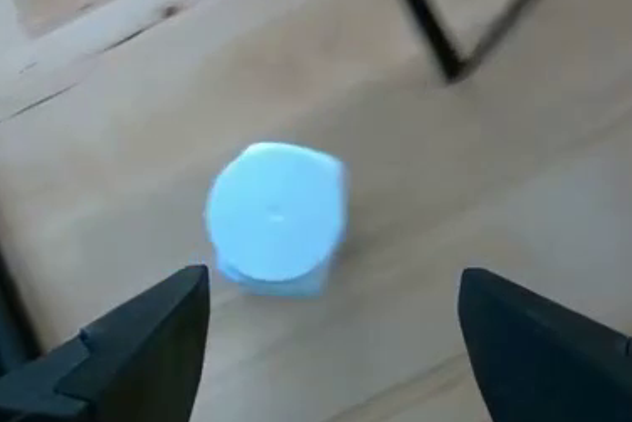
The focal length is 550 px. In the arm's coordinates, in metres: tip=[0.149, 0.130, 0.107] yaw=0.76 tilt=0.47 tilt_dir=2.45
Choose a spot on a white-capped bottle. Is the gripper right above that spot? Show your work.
White-capped bottle: pixel (278, 216)
Going straight down, the gripper lands at: (339, 279)
Offset right in the picture ≈ -0.018 m
Offset up in the picture ≈ 0.020 m
Picture right, in the arm's axes = (cos(yaw), sin(yaw)) = (cos(0.76), sin(0.76)) = (0.725, 0.689)
Picture up, in the arm's axes = (-sin(yaw), cos(yaw)) = (-0.689, 0.725)
Move = offset right × picture right + offset up × picture up = -0.018 × (0.725, 0.689) + 0.020 × (-0.689, 0.725) = (-0.027, 0.002) m
Target = tip + move = (0.149, 0.130) + (-0.027, 0.002) = (0.122, 0.132) m
Distance to move = √((-0.027)² + 0.002²) = 0.027 m
Lined up (within 0.02 m)? 0.027 ≥ 0.02, so no
